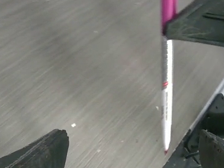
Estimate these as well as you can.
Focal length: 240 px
Q1. Could you work out how far sideways the hand has to go to line up with the marker at (166, 91) in mm? Digits only. Count right as positive.
A1. 33

Q2. How far does the hand have to reach forward to get level with the marker at (166, 91) in mm? Digits only.
A2. 80

